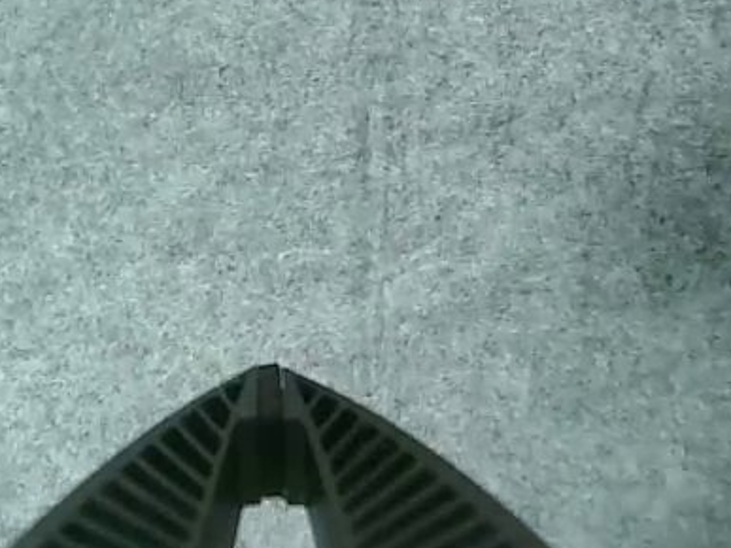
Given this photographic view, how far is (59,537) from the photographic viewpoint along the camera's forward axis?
0.092m

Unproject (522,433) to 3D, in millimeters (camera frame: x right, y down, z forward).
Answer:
(40, 40, 219)

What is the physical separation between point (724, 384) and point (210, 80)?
16.2 cm

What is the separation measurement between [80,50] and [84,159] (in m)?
0.036

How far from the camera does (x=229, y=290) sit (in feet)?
0.794

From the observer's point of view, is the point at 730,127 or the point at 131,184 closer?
the point at 730,127

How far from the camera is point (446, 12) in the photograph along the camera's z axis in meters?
0.235

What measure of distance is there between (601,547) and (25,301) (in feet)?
0.582

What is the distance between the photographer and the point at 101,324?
25.1 centimetres

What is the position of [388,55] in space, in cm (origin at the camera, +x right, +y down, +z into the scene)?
(0.6, -6.1, 23.7)

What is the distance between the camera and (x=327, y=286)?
0.235 meters

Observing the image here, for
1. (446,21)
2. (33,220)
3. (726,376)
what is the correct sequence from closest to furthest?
(726,376)
(446,21)
(33,220)

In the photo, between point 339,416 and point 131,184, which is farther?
point 131,184

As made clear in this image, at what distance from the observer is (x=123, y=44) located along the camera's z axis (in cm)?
25.9

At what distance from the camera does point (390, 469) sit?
0.106m

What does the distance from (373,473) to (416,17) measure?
0.163 meters

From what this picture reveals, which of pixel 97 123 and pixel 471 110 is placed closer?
pixel 471 110

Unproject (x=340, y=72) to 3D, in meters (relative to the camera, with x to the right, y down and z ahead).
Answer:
(-0.007, -0.057, 0.240)

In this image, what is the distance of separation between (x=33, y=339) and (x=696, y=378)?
18.7cm

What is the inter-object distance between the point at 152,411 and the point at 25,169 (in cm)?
8.8

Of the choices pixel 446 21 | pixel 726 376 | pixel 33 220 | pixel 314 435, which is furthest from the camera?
pixel 33 220

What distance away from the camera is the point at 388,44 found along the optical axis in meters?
0.238

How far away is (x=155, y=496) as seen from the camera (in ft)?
0.334
